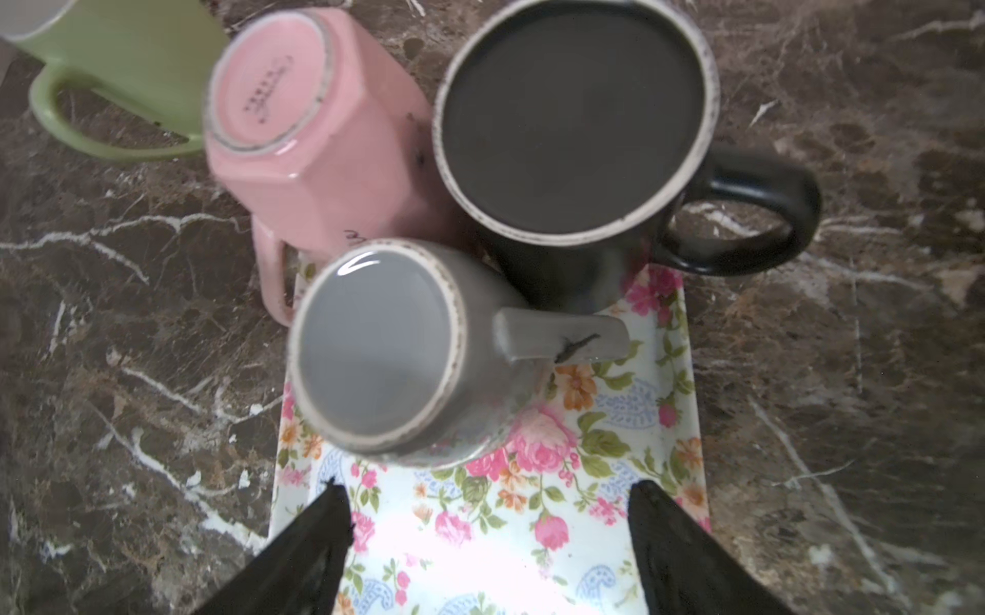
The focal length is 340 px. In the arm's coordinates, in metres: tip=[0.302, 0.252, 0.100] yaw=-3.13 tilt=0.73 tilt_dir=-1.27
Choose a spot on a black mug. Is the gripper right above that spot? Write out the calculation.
Black mug: at (576, 105)
Going straight down, the gripper lands at: (530, 451)
Offset right in the picture ≈ 0.029 m
Offset up in the picture ≈ 0.102 m
Picture right, in the arm's axes = (cos(yaw), sin(yaw)) = (cos(-3.13), sin(-3.13)) = (-1.000, -0.012)
Picture up, in the arm's axes = (-sin(yaw), cos(yaw)) = (0.012, -1.000)
Move = offset right × picture right + offset up × picture up = 0.029 × (-1.000, -0.012) + 0.102 × (0.012, -1.000) = (-0.028, -0.102) m
Goal = tip + move = (0.302, 0.252) + (-0.028, -0.102) = (0.274, 0.150) m
Distance to move = √((-0.028)² + (-0.102)²) = 0.106 m
Lined up (within 0.02 m)? 0.106 ≥ 0.02, so no
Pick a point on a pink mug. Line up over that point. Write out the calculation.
Pink mug: at (316, 109)
Going straight down, the gripper lands at: (530, 451)
Offset right in the picture ≈ -0.043 m
Offset up in the picture ≈ 0.102 m
Picture right, in the arm's axes = (cos(yaw), sin(yaw)) = (cos(-3.13), sin(-3.13)) = (-1.000, -0.012)
Picture up, in the arm's axes = (-sin(yaw), cos(yaw)) = (0.012, -1.000)
Move = offset right × picture right + offset up × picture up = -0.043 × (-1.000, -0.012) + 0.102 × (0.012, -1.000) = (0.044, -0.101) m
Goal = tip + move = (0.302, 0.252) + (0.044, -0.101) = (0.346, 0.151) m
Distance to move = √(0.044² + (-0.101)²) = 0.110 m
Lined up already (within 0.02 m)? 0.110 ≥ 0.02, so no
